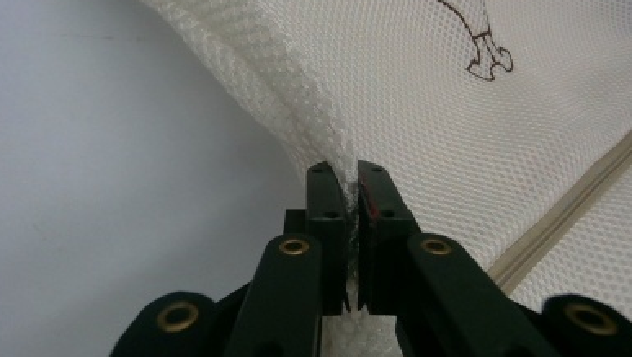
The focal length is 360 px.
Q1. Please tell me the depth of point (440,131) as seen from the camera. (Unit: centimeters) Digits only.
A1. 19.5

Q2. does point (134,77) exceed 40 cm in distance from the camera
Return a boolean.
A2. false

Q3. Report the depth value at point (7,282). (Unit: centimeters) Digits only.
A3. 11.7

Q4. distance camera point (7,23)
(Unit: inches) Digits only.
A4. 6.2

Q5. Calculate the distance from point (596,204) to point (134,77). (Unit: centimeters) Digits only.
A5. 25.2

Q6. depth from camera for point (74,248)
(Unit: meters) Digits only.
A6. 0.126

